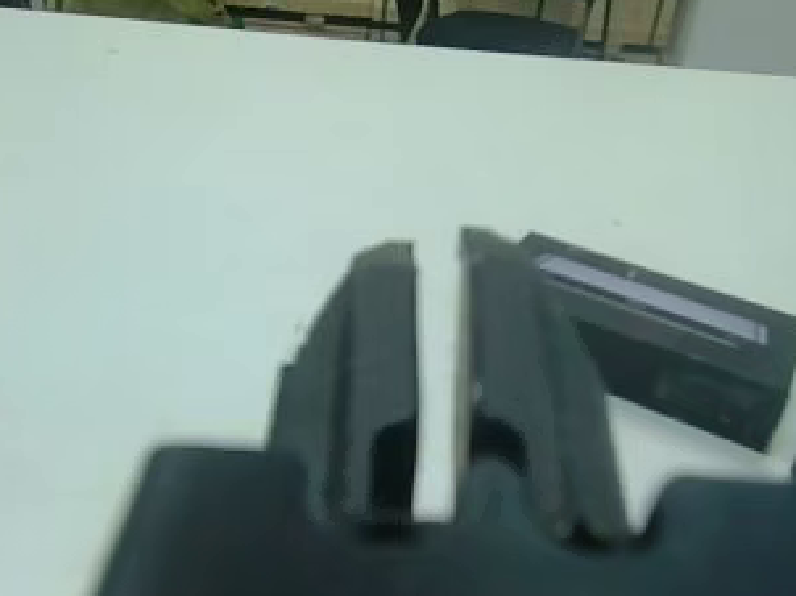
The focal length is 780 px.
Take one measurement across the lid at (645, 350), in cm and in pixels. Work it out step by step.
Actual span ~ 4.9 cm
Endpoints: (629, 399), (670, 276)
Span in pixels = sqrt((670 - 629)**2 + (399 - 276)**2) = 130 px
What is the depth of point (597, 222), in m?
0.403
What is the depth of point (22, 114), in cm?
45.7
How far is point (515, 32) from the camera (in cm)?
247.4
